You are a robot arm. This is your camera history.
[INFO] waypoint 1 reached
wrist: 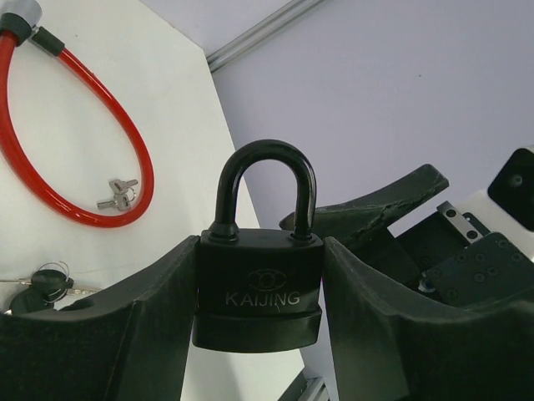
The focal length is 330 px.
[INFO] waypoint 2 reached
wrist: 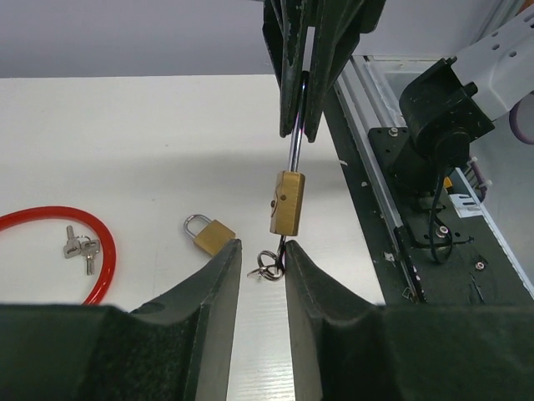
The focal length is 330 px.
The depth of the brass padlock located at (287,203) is thirteen centimetres.
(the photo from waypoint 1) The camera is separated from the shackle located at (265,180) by seventy-two centimetres.
